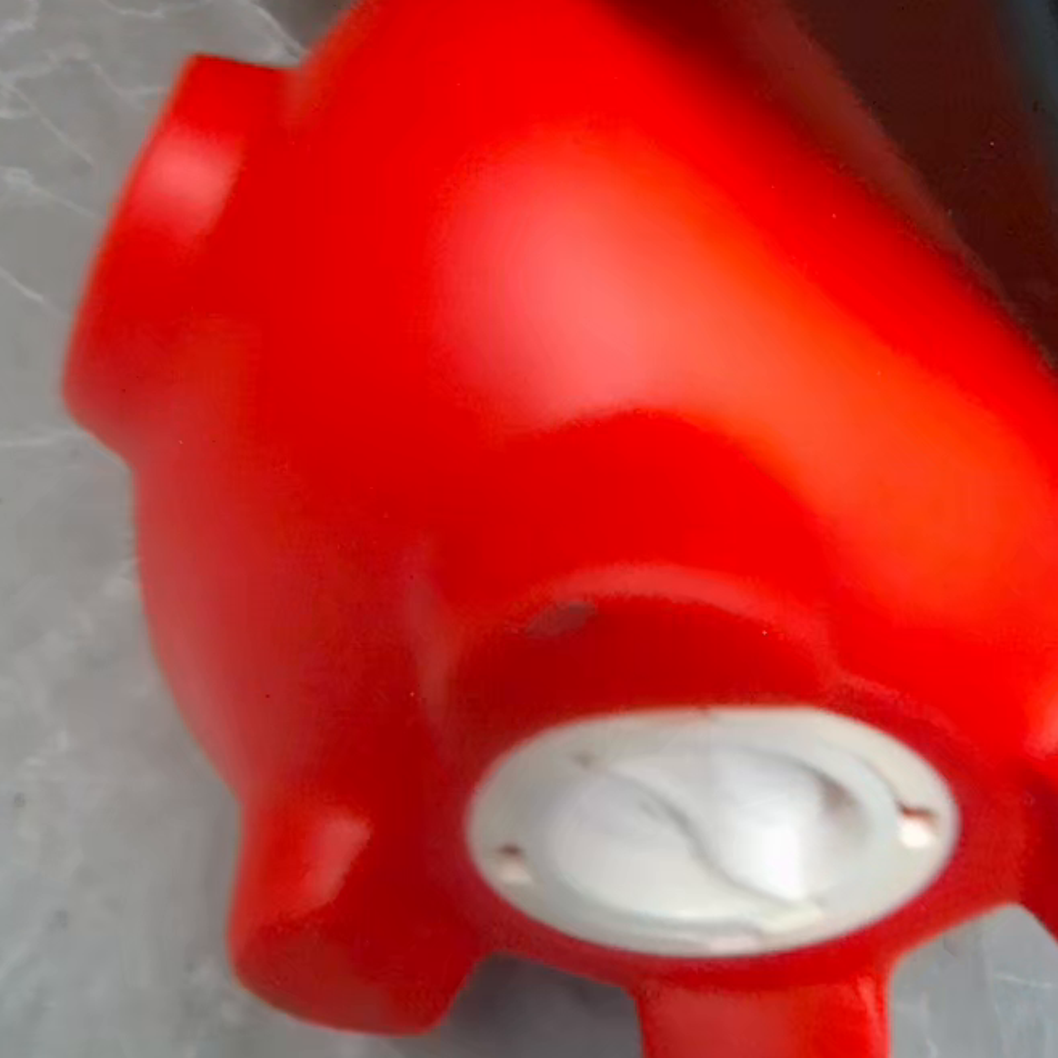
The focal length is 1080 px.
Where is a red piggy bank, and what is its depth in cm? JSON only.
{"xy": [669, 579], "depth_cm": 7.5}
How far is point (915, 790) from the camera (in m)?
0.088
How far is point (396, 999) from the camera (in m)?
0.106
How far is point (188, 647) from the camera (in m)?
0.097
